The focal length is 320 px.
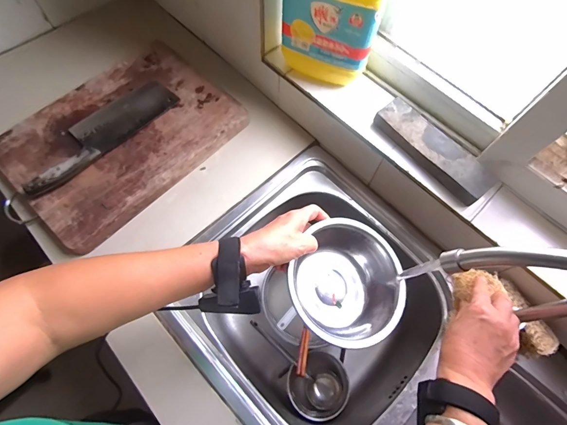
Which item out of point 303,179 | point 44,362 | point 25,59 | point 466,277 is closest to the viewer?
point 44,362

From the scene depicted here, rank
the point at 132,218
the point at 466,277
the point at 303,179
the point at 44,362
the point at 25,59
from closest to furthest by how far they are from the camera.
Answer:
the point at 44,362, the point at 466,277, the point at 132,218, the point at 303,179, the point at 25,59

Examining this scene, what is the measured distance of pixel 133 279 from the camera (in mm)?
314

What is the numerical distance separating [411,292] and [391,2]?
0.530m

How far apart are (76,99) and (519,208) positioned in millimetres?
808

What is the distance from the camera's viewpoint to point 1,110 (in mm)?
738

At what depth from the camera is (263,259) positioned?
0.358 metres

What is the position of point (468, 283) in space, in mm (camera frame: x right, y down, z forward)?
(255, 98, 440)

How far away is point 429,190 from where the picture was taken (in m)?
0.499

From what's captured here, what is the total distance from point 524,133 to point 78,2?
0.969 meters

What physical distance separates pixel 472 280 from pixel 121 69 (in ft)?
2.420

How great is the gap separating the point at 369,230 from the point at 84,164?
0.486 meters

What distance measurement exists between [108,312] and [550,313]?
492mm

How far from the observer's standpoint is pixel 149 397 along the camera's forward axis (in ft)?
1.485

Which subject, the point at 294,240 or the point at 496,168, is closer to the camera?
the point at 294,240

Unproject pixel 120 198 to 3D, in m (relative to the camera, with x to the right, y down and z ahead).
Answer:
(-0.272, -0.023, 0.533)

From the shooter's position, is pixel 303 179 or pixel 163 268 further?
pixel 303 179

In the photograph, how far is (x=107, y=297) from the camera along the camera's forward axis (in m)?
0.302

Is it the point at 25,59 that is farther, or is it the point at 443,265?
the point at 25,59

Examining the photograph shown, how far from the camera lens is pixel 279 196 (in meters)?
0.599

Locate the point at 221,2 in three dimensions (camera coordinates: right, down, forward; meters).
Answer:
(-0.124, -0.416, 0.632)

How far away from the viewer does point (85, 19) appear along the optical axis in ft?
2.425

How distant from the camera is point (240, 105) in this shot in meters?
0.625
